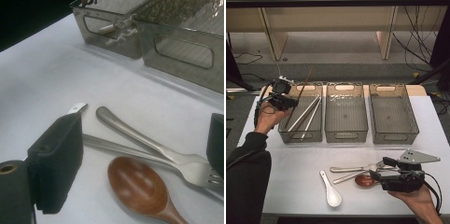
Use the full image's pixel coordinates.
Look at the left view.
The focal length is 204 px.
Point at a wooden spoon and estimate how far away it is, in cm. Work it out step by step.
Position in the image: (139, 184)
Edges: (132, 210), (161, 180)
Apparent size = sqrt((161 - 132)^2 + (210 - 180)^2) = 42 px
Real size: about 3.6 cm
Distance from the camera = focal length * real size / apparent size = 204 * 3.6 / 42 = 17.5 cm
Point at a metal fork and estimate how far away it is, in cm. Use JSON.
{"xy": [181, 161], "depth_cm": 20.2}
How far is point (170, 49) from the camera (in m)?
0.33
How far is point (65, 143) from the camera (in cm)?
7.6
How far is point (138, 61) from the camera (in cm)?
33.8
